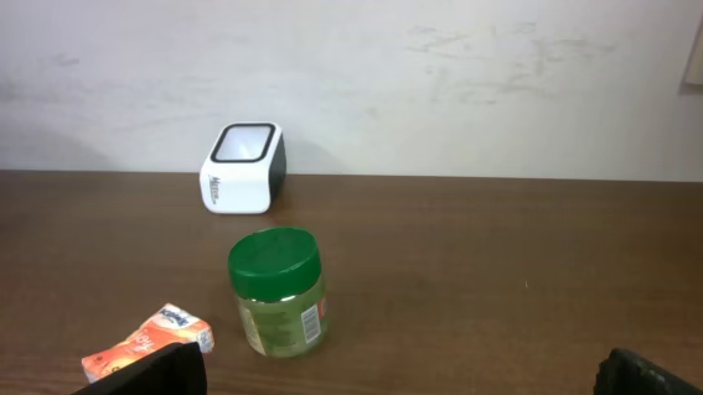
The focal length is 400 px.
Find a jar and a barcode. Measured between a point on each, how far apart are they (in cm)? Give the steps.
Jar: pixel (274, 258), depth: about 29.0 cm
Barcode: pixel (310, 316), depth: about 30.4 cm
Offset in the image plane: about 5.1 cm
Depth offset = 30.4 - 29.0 = 1.4 cm
Distance = sqrt(offset in the image plane^2 + depth offset^2) = sqrt(5.1^2 + 1.4^2) = 5.3 cm
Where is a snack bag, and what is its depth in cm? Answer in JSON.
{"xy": [171, 327], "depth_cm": 30.5}
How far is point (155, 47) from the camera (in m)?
0.570
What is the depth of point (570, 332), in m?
0.336
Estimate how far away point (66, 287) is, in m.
0.400
